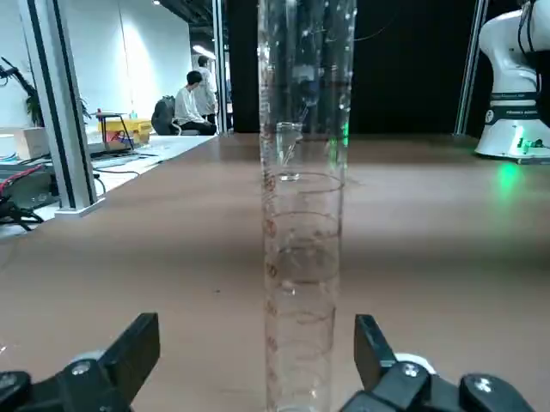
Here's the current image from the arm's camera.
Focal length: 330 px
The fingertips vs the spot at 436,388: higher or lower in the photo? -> higher
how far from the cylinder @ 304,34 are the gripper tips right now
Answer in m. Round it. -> 0.12 metres
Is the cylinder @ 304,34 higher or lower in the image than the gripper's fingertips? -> higher
